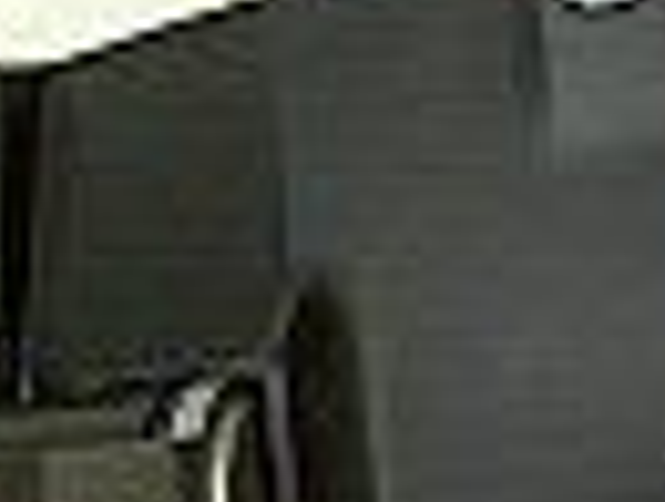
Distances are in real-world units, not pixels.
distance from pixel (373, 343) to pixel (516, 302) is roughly 68 mm
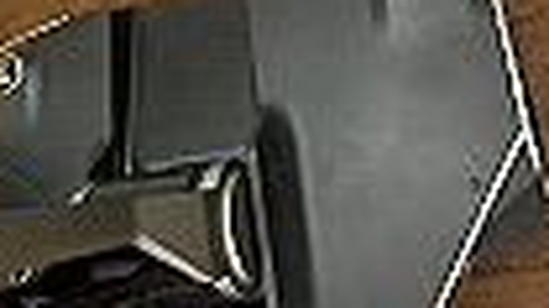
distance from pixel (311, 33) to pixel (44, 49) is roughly 375 mm
